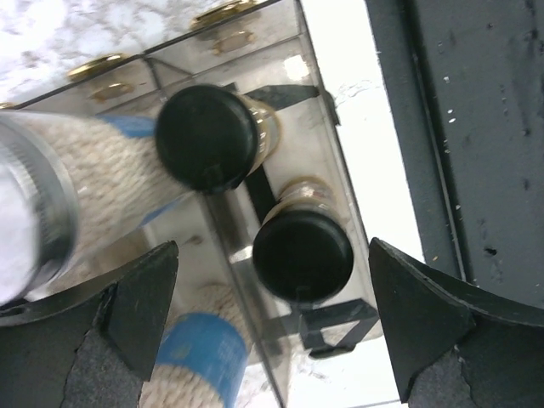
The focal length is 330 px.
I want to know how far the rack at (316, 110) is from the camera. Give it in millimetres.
219
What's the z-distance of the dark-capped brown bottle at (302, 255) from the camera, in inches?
5.1
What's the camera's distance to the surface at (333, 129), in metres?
0.217
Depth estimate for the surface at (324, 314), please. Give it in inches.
9.9
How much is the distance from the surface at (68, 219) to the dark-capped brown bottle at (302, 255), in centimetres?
8.0
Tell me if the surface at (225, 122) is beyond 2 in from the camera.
Yes.
